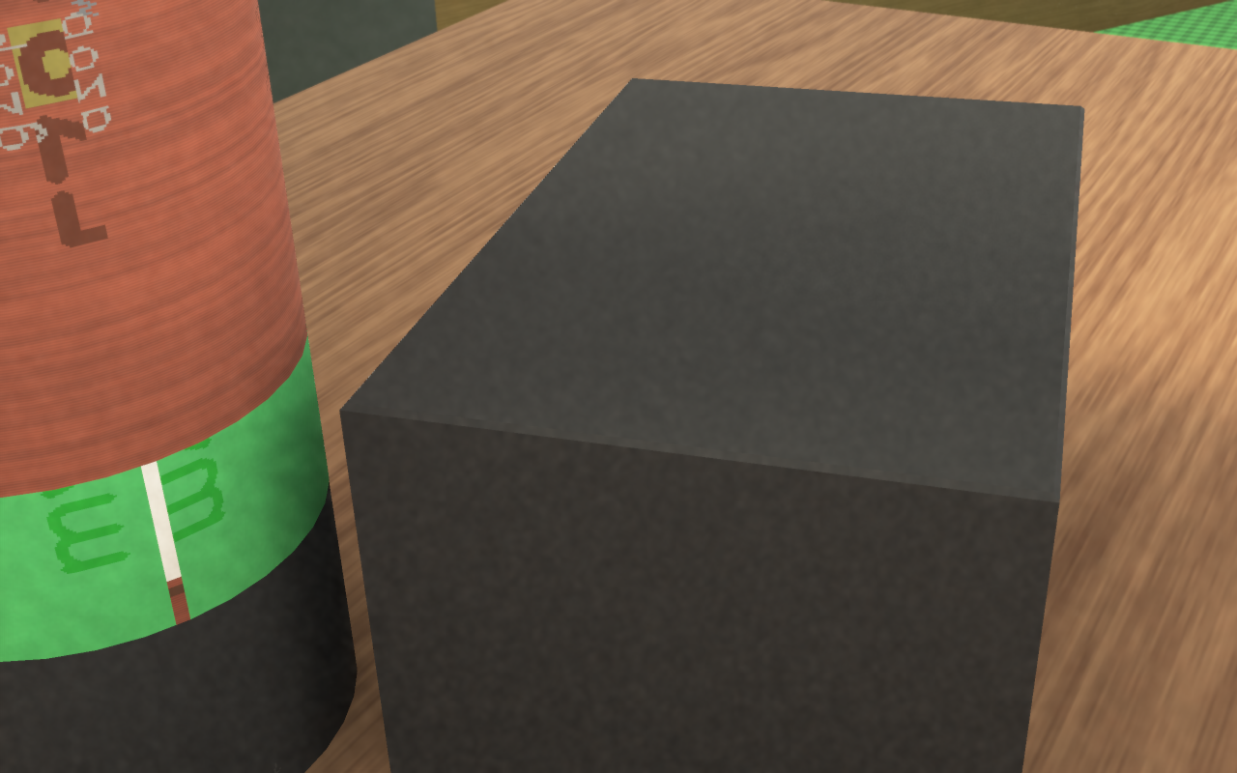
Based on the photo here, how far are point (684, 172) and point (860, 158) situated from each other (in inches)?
1.26

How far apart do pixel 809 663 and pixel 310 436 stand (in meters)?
0.085

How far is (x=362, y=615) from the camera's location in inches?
10.89

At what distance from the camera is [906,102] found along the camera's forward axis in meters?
0.293

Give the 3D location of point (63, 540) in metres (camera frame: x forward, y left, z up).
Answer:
(0.198, 0.074, -0.020)

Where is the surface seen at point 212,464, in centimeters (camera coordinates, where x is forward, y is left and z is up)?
(20.6, 5.6, -1.1)

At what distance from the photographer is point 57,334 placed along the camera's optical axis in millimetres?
185

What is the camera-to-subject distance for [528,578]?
20.2 cm

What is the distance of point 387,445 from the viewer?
0.198m

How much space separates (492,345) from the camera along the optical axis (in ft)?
0.688

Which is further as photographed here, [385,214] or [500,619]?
[385,214]

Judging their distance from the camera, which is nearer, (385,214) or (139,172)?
(139,172)

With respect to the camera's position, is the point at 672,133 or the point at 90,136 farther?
the point at 672,133

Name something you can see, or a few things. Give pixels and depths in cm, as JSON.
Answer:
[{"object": "box", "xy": [733, 445], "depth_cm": 18.5}]

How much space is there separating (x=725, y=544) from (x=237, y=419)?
0.232ft

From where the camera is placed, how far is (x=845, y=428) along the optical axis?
7.38 inches

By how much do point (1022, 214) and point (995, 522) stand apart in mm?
83

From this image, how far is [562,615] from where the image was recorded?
20.3 centimetres
